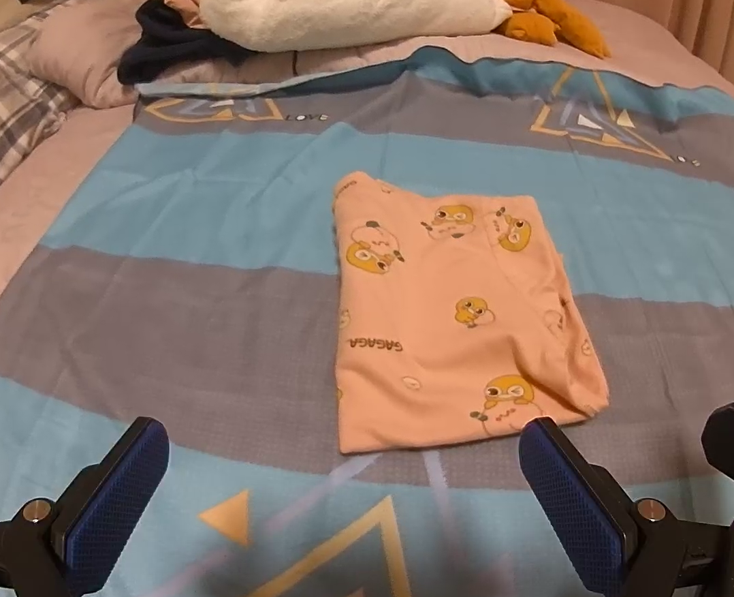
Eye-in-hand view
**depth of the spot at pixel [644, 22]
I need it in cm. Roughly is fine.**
Looks like 84 cm.

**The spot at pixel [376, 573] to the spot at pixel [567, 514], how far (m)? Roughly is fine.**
About 0.15 m.

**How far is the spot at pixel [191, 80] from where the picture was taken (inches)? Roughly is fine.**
24 in.

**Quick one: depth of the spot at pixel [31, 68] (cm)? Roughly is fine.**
I'd estimate 57 cm.

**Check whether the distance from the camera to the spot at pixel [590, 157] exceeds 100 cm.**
nope

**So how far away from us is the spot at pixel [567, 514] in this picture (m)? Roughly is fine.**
0.08 m, roughly.

